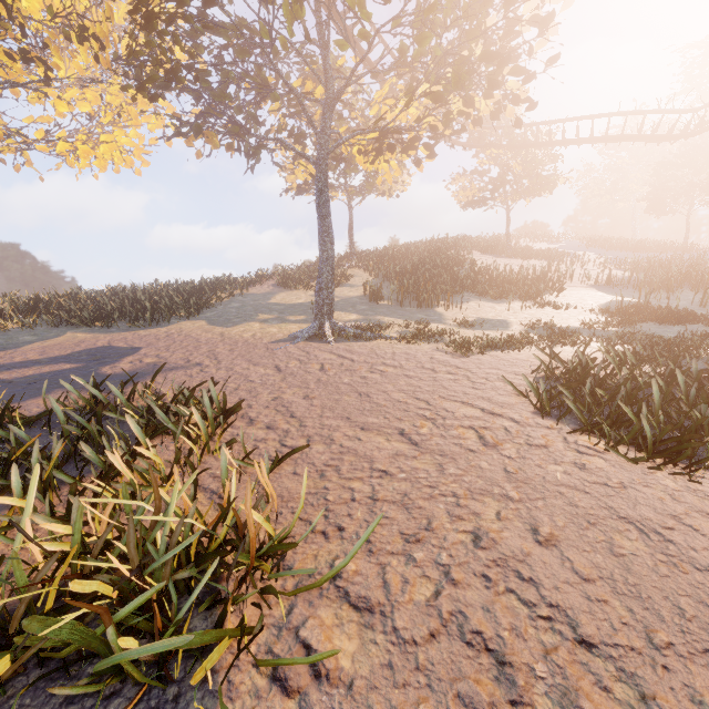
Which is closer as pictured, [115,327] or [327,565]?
[327,565]

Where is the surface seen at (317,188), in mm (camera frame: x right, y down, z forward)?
(-1405, -6271, 13422)

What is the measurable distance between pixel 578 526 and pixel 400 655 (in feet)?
8.16

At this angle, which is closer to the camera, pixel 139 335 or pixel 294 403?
pixel 294 403

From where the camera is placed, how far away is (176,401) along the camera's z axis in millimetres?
7215

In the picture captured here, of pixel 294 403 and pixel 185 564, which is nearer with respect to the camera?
pixel 185 564

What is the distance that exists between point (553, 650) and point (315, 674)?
183cm

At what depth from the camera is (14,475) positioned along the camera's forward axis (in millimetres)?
3727

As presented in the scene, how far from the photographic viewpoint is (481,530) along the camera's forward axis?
3.83 m

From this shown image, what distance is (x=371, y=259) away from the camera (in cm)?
2897

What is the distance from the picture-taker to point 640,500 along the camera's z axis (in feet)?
14.2

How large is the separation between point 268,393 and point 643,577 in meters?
6.65

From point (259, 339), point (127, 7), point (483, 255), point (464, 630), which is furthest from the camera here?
point (483, 255)

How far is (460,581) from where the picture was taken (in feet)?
10.6

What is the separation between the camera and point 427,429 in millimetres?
6176

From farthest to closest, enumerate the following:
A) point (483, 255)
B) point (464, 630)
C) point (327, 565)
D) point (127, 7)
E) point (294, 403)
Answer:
point (483, 255)
point (127, 7)
point (294, 403)
point (327, 565)
point (464, 630)

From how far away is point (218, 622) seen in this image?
2676 mm

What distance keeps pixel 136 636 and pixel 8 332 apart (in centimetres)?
1643

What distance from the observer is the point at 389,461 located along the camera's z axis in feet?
16.9

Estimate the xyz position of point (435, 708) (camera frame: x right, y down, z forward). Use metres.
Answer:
(0.55, 2.38, 2.39)

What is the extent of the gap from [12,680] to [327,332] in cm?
1078

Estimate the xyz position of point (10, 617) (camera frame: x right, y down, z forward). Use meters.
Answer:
(-2.61, 2.00, 2.69)

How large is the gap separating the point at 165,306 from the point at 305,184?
15.4 metres
